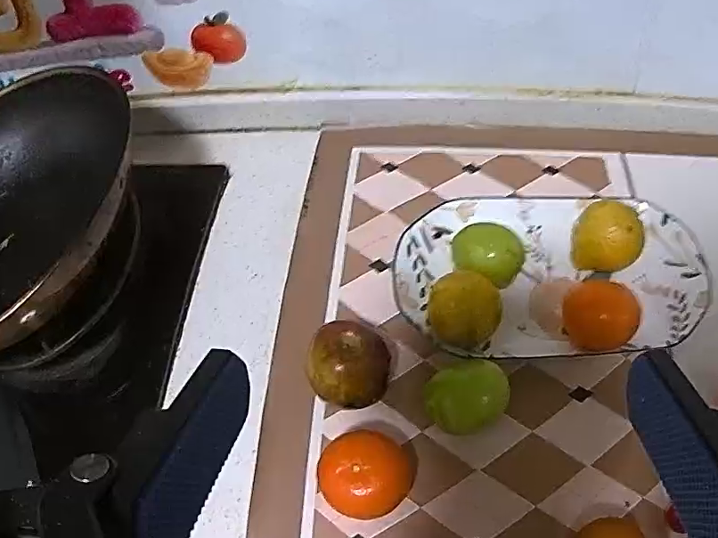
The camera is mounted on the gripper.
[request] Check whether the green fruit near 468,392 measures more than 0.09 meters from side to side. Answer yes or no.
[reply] No
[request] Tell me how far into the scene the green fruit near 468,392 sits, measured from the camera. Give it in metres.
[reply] 0.356 meters
